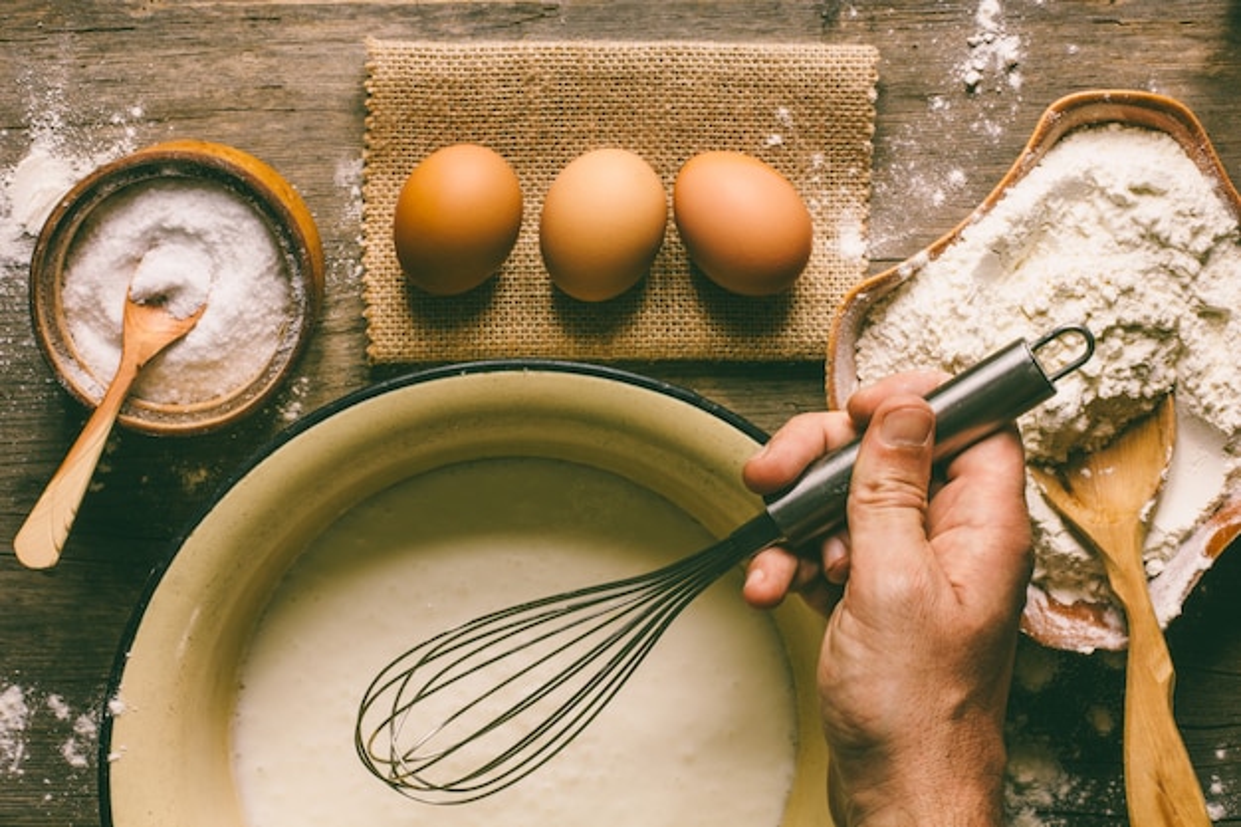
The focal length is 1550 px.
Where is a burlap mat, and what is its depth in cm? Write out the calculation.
Position in the image: (649, 123)
Edges: (363, 207), (867, 171)
Span in pixels = √((867 − 363)² + (207 − 171)²) = 505 px
Physical span ≈ 18.8 cm
Depth = focal length × physical span ÷ span in pixels = 1550 × 18.8 ÷ 505 = 57.7 cm
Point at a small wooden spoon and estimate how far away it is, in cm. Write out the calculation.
Position in the image: (96, 431)
Edges: (26, 564), (163, 306)
Span in pixels = √((163 − 26)² + (564 − 306)²) = 292 px
Physical span ≈ 10.0 cm
Depth = focal length × physical span ÷ span in pixels = 1550 × 10.0 ÷ 292 = 53.1 cm
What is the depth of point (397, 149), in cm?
57.7
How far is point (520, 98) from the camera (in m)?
0.577
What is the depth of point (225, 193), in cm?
55.4
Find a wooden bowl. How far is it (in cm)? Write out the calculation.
Position in the image: (94, 221)
Edges: (48, 361), (302, 201)
Span in pixels = √((302 − 48)² + (361 − 201)²) = 300 px
Physical span ≈ 10.6 cm
Depth = focal length × physical span ÷ span in pixels = 1550 × 10.6 ÷ 300 = 54.8 cm
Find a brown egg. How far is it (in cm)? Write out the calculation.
Position in the image: (603, 225)
Edges: (577, 298), (627, 151)
Span in pixels = √((627 − 577)² + (298 − 151)²) = 155 px
Physical span ≈ 5.5 cm
Depth = focal length × physical span ÷ span in pixels = 1550 × 5.5 ÷ 155 = 55.0 cm
